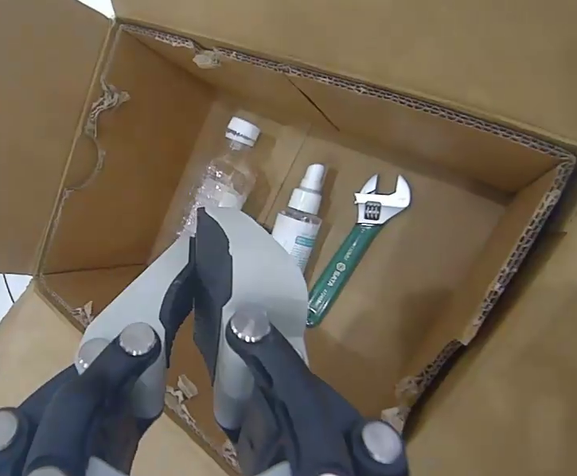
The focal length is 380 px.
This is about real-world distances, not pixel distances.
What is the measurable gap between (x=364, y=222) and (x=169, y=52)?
0.215 m

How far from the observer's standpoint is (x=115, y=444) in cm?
7.1

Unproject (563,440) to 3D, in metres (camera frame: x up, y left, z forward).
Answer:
(-0.076, -0.102, 0.159)

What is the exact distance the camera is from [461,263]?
33.1 centimetres

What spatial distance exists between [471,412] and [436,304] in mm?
159

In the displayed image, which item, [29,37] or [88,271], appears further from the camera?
[88,271]

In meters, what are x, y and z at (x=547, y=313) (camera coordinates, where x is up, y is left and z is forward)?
(-0.030, -0.102, 0.173)

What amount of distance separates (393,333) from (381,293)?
0.114ft

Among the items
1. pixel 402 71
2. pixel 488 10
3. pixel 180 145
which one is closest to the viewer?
pixel 488 10

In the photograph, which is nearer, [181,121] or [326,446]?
[326,446]

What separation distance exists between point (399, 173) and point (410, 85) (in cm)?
15.8

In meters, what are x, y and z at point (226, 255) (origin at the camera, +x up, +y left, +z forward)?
(-0.005, 0.017, 0.101)

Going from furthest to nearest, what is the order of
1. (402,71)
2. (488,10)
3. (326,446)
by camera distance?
1. (402,71)
2. (488,10)
3. (326,446)

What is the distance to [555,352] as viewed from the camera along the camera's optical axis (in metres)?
0.167

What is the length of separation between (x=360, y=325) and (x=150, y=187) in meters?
0.244

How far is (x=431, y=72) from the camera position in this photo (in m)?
0.183

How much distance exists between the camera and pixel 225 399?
8.6cm

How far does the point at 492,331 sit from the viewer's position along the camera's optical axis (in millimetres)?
187

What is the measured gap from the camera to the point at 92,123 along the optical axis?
0.929 ft

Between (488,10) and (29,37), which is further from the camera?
(29,37)

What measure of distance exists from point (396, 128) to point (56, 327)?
0.291m

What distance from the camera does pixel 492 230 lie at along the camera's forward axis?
0.322m

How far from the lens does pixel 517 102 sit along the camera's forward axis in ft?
0.567
